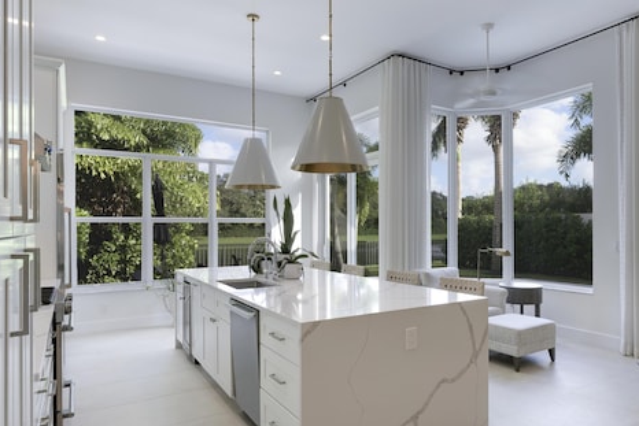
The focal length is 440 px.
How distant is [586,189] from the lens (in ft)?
15.9

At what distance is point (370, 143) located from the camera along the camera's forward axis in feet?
21.0

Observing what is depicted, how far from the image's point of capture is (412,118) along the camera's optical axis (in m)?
5.36

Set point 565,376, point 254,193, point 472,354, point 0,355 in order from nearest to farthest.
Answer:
1. point 0,355
2. point 472,354
3. point 565,376
4. point 254,193

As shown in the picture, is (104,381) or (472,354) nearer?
(472,354)

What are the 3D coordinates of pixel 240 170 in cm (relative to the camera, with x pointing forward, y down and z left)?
(412, -38, 71)

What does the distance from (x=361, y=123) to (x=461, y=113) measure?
1451 mm

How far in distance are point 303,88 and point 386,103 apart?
1.80 m

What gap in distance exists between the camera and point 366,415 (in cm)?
218

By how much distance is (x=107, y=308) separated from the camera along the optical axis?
5.82 meters

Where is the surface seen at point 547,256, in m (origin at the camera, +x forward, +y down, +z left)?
(5.23, 0.55, -2.84)

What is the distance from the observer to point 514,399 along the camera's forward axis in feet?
10.3

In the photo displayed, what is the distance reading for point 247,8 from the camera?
4317 millimetres

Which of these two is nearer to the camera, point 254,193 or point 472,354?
point 472,354

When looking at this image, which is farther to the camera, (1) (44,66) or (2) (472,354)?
(1) (44,66)

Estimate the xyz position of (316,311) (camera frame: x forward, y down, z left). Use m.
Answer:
(2.29, 0.52, 0.01)

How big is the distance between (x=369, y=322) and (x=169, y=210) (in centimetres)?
480

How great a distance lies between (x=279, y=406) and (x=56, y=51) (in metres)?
5.11

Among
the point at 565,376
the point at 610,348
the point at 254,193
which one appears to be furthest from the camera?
the point at 254,193

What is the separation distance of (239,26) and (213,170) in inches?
96.8

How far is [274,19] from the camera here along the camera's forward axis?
4.55 metres

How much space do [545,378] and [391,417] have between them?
6.60 ft

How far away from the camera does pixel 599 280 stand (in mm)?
4511
